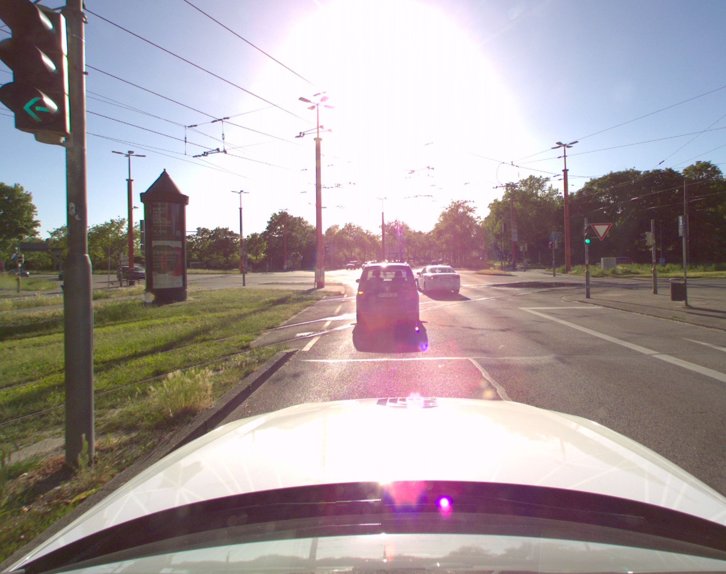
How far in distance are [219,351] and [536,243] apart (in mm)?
74208

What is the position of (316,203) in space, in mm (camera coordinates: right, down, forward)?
(-2973, -5630, 24920)

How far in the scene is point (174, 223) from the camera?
51.3 feet

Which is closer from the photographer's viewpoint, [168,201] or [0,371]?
[0,371]

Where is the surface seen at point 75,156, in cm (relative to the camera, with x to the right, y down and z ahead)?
(-214, -98, 294)

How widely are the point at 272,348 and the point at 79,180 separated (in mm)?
3970

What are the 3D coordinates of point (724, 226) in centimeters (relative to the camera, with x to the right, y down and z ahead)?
(4426, -713, 3973)

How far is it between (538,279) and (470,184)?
10808 millimetres

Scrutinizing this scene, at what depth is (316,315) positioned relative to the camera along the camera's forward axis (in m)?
12.2

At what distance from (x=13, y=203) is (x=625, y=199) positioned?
78674 millimetres

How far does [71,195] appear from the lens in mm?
2968

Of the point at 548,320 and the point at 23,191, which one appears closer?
the point at 548,320

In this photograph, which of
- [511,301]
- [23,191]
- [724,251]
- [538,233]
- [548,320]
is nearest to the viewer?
[548,320]

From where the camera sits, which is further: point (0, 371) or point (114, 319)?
point (114, 319)

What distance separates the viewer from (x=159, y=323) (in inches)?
416

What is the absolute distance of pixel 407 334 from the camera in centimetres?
804

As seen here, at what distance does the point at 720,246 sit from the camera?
42.8 metres

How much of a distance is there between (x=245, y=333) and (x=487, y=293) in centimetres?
1331

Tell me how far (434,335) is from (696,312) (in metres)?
8.46

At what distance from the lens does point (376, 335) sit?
824 centimetres

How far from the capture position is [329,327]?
376 inches

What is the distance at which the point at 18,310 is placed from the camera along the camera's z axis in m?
14.8

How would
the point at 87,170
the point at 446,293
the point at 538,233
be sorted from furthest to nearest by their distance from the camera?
the point at 538,233, the point at 446,293, the point at 87,170
